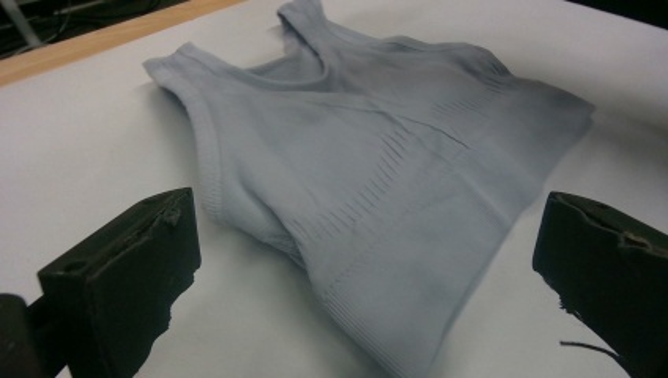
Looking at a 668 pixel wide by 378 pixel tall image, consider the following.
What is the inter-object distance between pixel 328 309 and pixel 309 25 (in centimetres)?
30.9

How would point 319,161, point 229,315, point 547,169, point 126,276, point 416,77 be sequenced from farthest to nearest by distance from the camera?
point 416,77 → point 547,169 → point 319,161 → point 229,315 → point 126,276

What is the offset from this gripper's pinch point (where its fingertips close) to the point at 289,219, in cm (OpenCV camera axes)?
(-3.3, 0.8, 6.7)

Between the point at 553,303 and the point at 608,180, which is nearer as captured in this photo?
the point at 553,303

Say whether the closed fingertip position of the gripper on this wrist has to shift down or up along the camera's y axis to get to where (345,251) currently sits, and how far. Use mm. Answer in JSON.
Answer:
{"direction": "down", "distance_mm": 25}

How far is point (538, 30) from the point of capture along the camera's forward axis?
0.42 meters

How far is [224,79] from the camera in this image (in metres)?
0.25

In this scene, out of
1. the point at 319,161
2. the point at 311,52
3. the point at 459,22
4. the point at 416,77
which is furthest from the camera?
the point at 459,22

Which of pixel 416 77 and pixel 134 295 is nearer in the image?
pixel 134 295

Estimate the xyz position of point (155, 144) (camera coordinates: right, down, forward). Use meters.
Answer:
(-0.143, -0.036, 0.271)

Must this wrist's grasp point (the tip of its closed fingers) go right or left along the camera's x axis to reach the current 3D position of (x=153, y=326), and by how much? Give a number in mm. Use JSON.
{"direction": "left", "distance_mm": 47}

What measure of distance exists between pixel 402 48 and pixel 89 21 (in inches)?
72.34

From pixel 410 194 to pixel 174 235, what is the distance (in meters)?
0.16

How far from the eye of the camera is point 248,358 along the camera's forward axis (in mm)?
174

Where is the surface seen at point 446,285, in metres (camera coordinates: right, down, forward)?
(0.063, 0.054, 0.190)

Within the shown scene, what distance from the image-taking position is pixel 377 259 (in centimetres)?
18.1

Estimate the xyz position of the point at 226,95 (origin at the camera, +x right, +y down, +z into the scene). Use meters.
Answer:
(-0.074, -0.064, 0.233)

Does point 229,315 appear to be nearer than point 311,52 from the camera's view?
Yes

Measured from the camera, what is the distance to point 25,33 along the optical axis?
1.30m

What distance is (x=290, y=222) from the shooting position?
179mm

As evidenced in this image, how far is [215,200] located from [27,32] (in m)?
1.68

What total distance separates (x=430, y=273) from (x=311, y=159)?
9.8 cm

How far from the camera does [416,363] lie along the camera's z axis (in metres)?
0.15

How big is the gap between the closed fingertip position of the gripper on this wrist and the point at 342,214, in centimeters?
8.1

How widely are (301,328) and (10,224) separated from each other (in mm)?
203

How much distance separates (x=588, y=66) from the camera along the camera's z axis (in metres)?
0.37

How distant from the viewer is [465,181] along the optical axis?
22.7 centimetres
